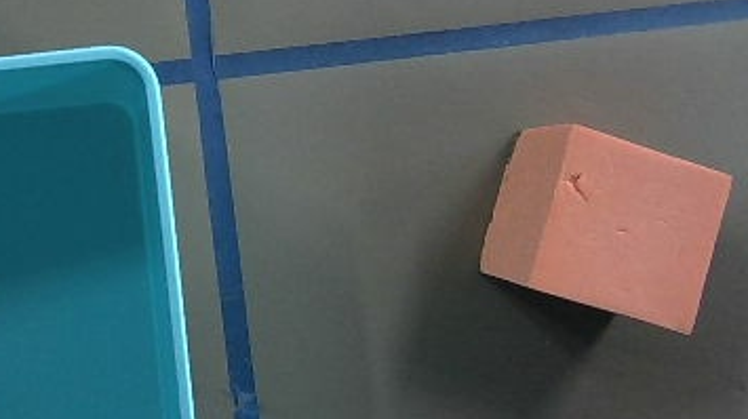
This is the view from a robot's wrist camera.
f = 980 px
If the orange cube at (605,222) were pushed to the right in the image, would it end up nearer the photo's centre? no
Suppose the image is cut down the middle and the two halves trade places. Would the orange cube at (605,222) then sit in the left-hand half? yes
